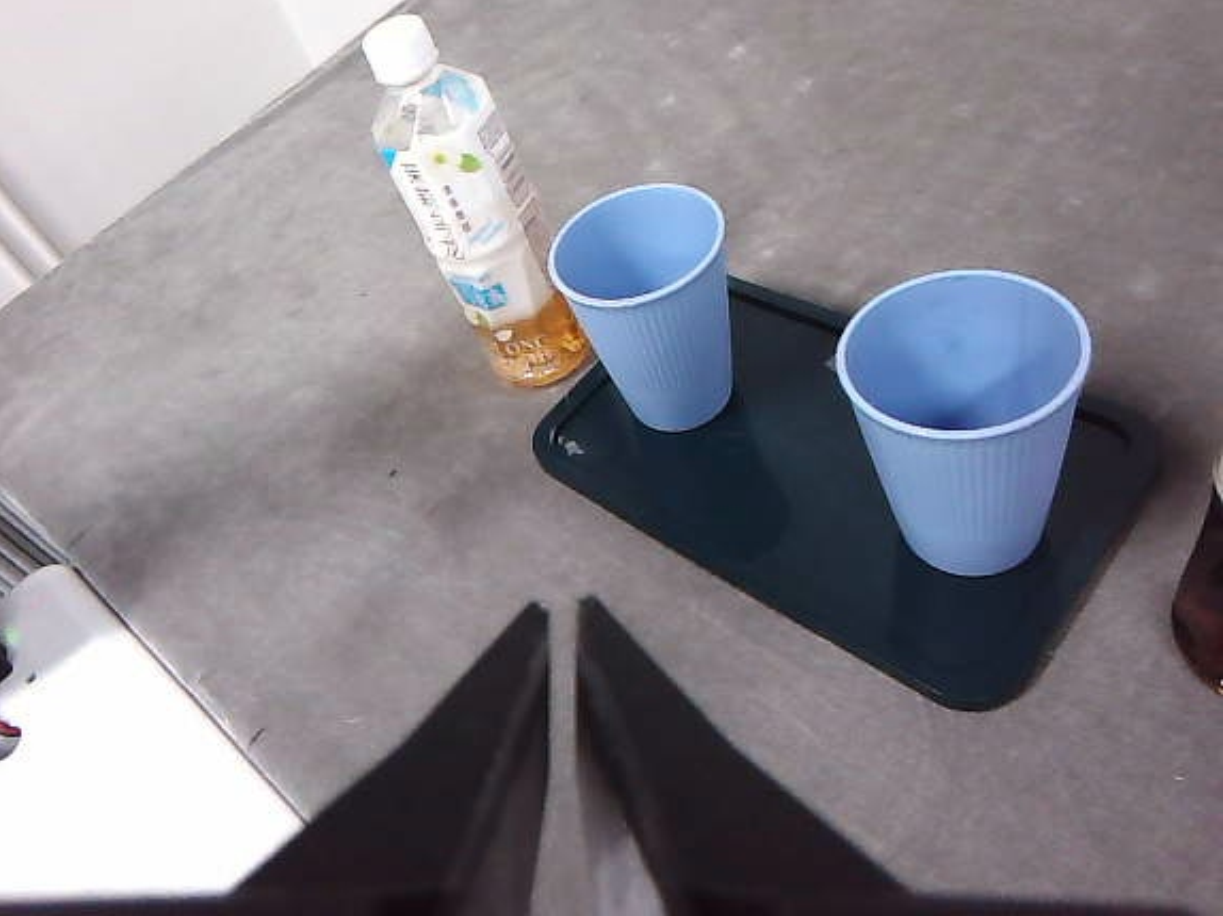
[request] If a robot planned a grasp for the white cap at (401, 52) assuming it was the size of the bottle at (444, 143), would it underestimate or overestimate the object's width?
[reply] Overestimate
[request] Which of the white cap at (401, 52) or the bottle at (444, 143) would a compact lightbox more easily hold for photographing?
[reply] The white cap
